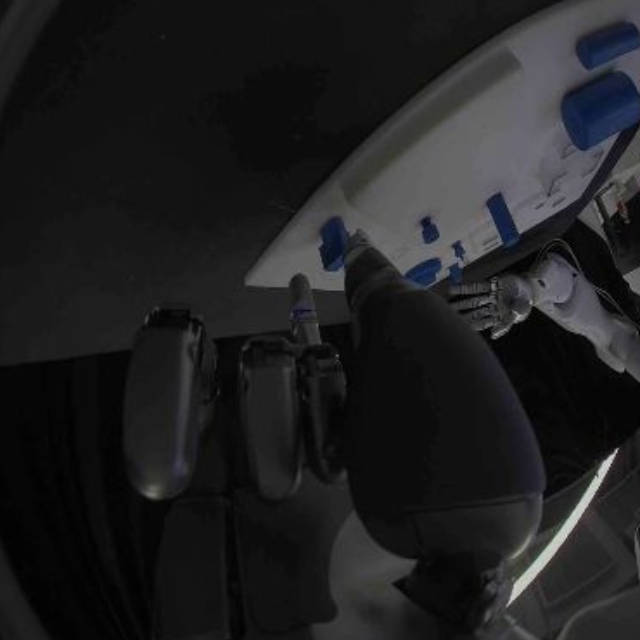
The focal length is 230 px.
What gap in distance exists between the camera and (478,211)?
17.3cm

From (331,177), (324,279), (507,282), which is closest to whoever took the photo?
(331,177)

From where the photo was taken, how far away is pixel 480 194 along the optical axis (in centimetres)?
14.7

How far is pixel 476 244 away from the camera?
0.28 m

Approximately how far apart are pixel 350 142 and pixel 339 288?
0.18 metres

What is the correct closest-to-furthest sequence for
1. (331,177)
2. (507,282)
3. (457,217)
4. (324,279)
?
1. (331,177)
2. (457,217)
3. (324,279)
4. (507,282)

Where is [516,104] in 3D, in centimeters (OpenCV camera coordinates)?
(10.1, -9.5, 7.3)

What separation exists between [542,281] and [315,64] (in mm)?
502

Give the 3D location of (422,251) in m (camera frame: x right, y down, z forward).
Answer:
(0.127, -0.069, 0.265)

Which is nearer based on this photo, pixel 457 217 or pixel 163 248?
pixel 163 248

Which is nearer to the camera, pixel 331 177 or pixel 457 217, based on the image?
pixel 331 177

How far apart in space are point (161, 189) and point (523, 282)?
57.7 cm

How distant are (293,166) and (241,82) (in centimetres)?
5.2

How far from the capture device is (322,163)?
0.409 feet

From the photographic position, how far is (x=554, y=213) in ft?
0.83

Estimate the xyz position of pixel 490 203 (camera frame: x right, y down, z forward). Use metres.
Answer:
(0.146, -0.084, 0.156)

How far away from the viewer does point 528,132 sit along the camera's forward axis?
0.09m

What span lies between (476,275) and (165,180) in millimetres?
698

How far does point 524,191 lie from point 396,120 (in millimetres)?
211

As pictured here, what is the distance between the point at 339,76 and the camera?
8.1 centimetres

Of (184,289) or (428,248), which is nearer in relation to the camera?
(184,289)

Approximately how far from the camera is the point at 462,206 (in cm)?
15.9

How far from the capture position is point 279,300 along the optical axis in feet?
0.91
